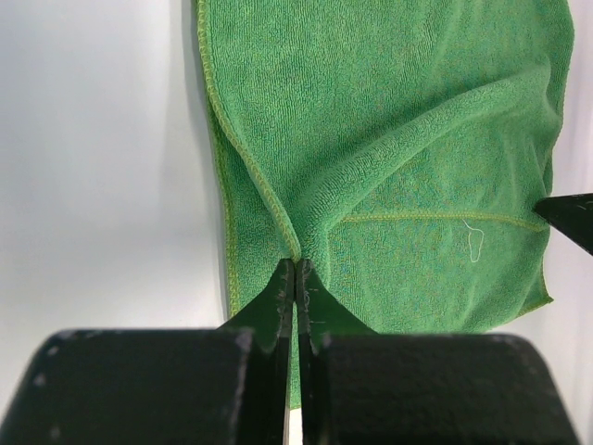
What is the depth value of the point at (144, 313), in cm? 16.3 centimetres
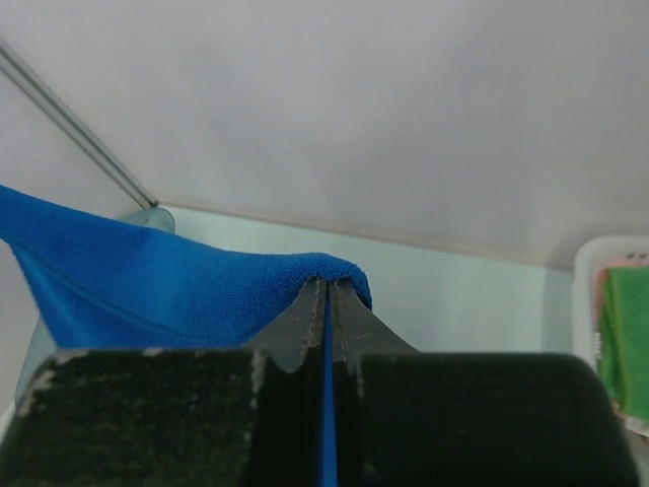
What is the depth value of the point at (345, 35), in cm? 38.4 centimetres
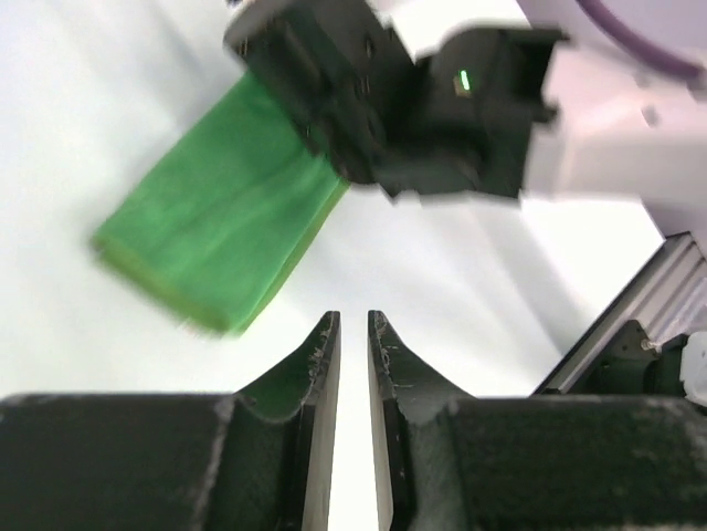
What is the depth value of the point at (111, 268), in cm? 34.6 centimetres
